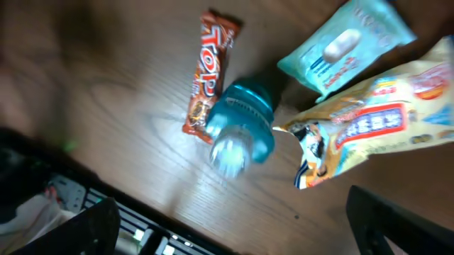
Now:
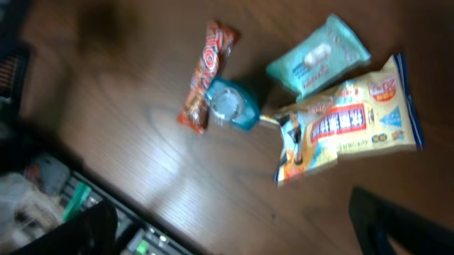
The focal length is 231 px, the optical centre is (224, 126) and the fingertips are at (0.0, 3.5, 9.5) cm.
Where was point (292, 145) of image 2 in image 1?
[314, 158]
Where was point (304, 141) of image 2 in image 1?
[328, 151]
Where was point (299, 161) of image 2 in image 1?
[323, 173]
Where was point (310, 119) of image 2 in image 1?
[334, 129]
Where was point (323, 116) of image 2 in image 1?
[349, 121]
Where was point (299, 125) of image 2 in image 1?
[322, 137]
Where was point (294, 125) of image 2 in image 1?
[316, 139]
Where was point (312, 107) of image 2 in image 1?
[336, 115]
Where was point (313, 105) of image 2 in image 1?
[337, 113]
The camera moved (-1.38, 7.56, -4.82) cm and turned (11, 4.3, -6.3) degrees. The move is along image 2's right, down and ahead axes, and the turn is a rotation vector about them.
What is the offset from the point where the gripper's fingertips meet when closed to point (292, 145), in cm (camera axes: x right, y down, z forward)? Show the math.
Same point in image 1: (314, 158)
Lens distortion: small
Without the rotation = (314, 158) rotated by (-11, -4.3, 6.3) degrees = (292, 213)
Disparity in y = 213 - 145 = 68 px
Pixels from centre = 213 - 126 = 87 px
Depth = (focal length · move down - pixels from centre · move ahead) / disparity = (231 · 7.56 - 87 · (-4.82)) / 68 = (1746.36 - (-419.34)) / 68 = 2165.7 / 68 = 31.8 cm
Right of the camera = (x - centre x) · depth / focal length = (292 - 224) · 31.8 / 231 = 9.4 cm
Down from the camera = (y - centre y) · depth / focal length = (145 - 126) · 31.8 / 231 = 2.6 cm
From the fingertips = (right, down, depth) - fingertips = (9.4, 2.6, 31.8) - (0.0, 3.5, 9.5) = (9.4, -0.9, 22.3) cm
Between the fingers? no
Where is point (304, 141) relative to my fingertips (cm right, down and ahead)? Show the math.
Same point in image 1: (328, 151)
Lens distortion: small
Without the rotation = (328, 151) rotated by (-11, -4.3, 6.3) degrees = (306, 207)
Disparity in y = 207 - 141 = 66 px
Pixels from centre = 207 - 126 = 81 px
Depth = (focal length · move down - pixels from centre · move ahead) / disparity = (231 · 7.56 - 81 · (-4.82)) / 66 = (1746.36 - (-390.42)) / 66 = 2136.78 / 66 = 32.4 cm
Right of the camera = (x - centre x) · depth / focal length = (304 - 224) · 32.4 / 231 = 11.2 cm
Down from the camera = (y - centre y) · depth / focal length = (141 - 126) · 32.4 / 231 = 2.1 cm
From the fingertips = (right, down, depth) - fingertips = (11.2, 2.1, 32.4) - (0.0, 3.5, 9.5) = (11.2, -1.4, 22.9) cm
Between the fingers? no
